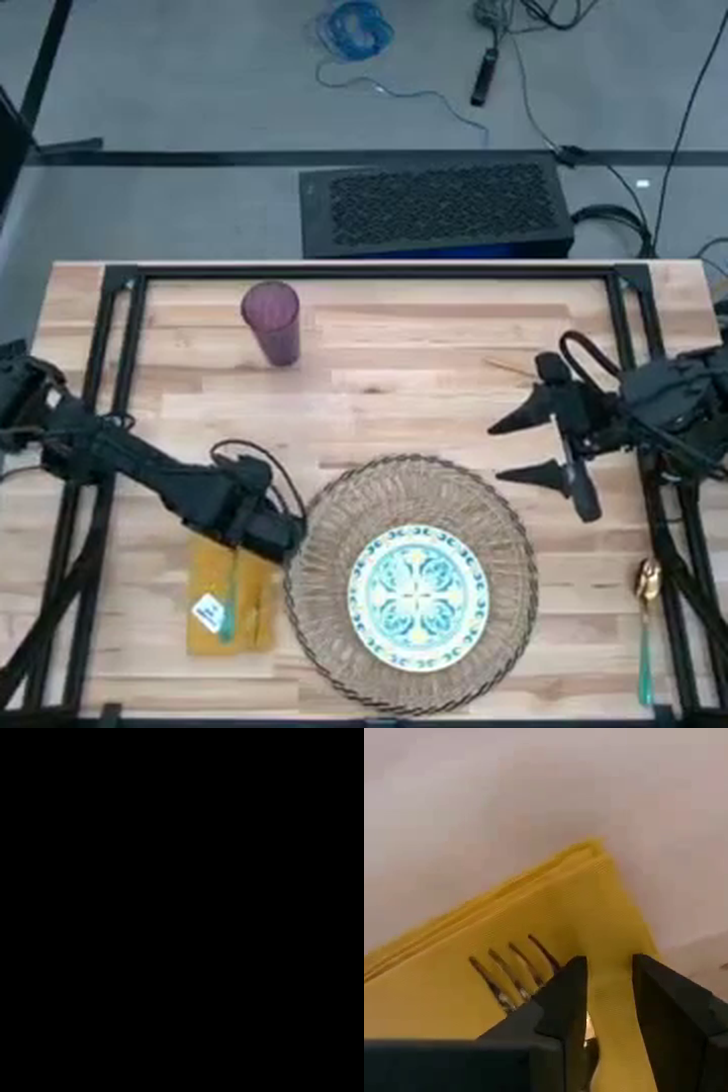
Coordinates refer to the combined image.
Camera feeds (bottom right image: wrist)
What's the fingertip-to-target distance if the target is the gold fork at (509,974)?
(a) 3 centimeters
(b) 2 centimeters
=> (a)
